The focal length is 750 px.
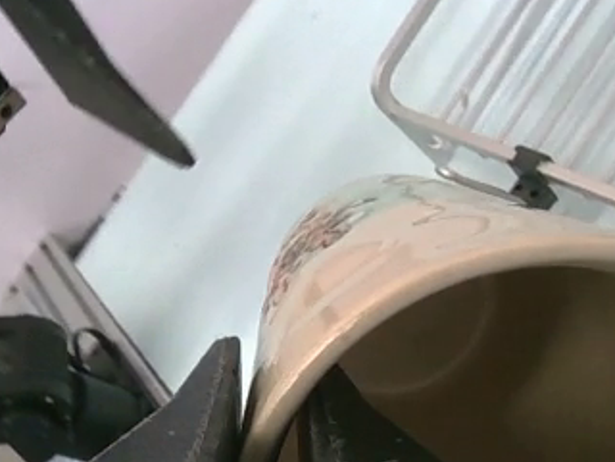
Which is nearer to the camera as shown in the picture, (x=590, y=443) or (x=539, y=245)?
(x=539, y=245)

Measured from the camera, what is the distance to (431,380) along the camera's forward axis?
0.198m

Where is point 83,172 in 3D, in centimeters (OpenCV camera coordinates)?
(-24.7, -6.6, 82.0)

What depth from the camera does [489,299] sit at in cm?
19.3

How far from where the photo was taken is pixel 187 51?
32.48 inches

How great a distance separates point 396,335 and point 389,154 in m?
0.363

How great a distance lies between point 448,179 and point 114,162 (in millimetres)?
453

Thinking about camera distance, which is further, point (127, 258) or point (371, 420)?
point (127, 258)

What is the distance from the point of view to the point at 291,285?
0.145 m

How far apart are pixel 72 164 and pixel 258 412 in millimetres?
751

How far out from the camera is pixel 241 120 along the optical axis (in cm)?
68.9

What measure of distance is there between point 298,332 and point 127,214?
65.4 centimetres

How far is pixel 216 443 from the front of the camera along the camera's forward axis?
0.091 meters

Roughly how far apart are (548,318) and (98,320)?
22.78 inches

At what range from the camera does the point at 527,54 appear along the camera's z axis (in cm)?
50.8

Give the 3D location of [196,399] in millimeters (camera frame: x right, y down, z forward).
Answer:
(-16, 24, 106)

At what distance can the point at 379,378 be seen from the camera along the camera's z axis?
197 mm

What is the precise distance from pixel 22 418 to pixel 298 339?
16.65 inches

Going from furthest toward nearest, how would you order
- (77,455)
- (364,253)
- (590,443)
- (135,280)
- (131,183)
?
(131,183), (135,280), (77,455), (590,443), (364,253)

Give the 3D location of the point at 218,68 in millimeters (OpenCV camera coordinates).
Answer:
(-90, -162, 752)

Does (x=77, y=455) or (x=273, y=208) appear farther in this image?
(x=273, y=208)

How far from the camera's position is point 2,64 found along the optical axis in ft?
2.387

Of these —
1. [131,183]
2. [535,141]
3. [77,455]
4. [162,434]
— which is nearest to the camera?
[162,434]
